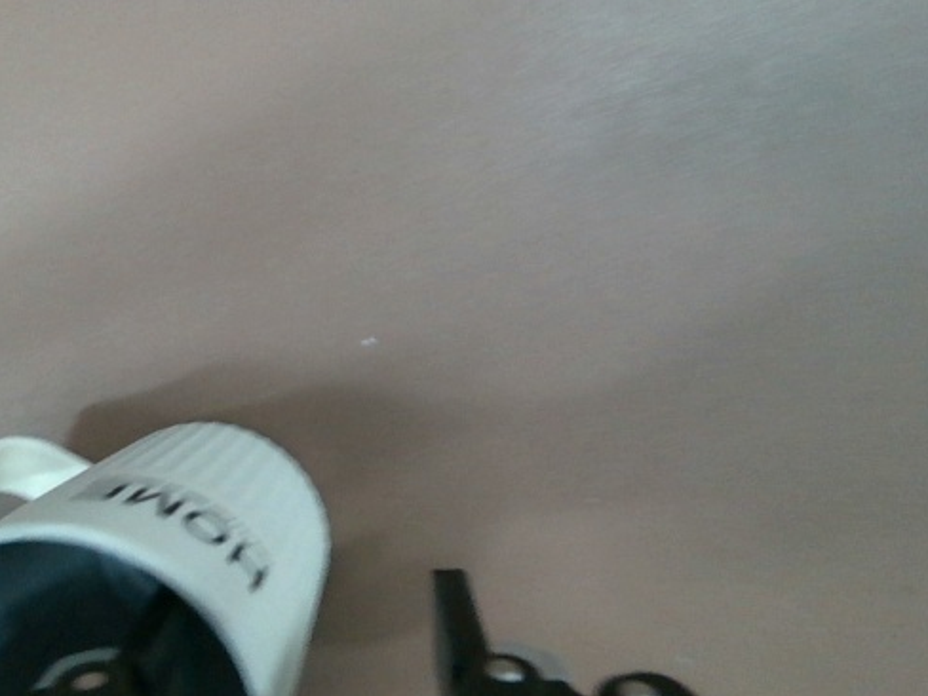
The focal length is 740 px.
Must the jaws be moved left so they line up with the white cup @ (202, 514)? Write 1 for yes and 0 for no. 1
